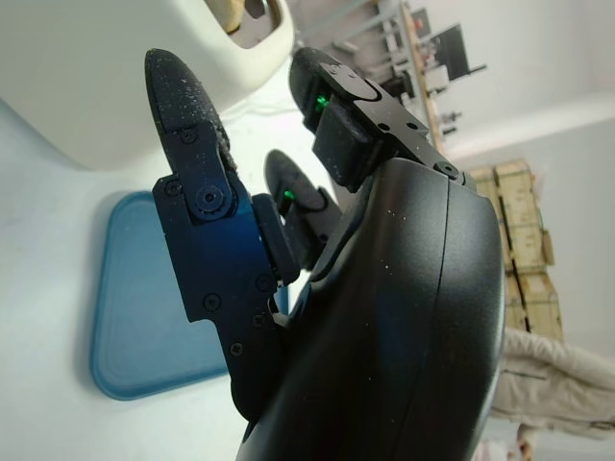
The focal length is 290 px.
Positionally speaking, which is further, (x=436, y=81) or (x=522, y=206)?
(x=436, y=81)

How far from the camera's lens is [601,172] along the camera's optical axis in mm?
2488

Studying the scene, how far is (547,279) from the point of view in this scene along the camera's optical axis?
2.662 meters

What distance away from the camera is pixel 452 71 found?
126.62 inches

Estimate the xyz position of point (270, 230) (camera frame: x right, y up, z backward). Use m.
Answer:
(-0.007, -0.001, -0.076)

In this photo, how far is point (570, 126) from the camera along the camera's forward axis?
260.1cm

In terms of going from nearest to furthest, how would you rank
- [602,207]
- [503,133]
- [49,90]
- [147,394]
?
1. [49,90]
2. [147,394]
3. [602,207]
4. [503,133]

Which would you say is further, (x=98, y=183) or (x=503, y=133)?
(x=503, y=133)

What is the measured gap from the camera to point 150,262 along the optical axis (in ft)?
0.826

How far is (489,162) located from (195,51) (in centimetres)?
356.4

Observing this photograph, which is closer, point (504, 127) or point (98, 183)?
point (98, 183)

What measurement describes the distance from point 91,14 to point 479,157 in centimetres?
360.6

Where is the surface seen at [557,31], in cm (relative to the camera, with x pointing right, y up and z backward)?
(248.0, 185.4, -264.1)

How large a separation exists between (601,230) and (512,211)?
0.705m

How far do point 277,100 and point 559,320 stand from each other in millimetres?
3350

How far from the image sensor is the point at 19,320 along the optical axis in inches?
7.16

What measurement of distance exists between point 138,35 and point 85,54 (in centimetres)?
3.9

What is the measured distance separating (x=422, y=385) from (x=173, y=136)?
7.9 centimetres

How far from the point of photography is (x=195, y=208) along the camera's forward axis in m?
0.071

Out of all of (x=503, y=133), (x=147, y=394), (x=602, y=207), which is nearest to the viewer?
(x=147, y=394)

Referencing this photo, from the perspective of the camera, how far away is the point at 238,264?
0.235 ft

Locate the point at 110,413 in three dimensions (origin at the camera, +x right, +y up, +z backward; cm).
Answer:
(-14.1, -14.1, -21.3)

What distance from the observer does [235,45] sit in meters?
0.143
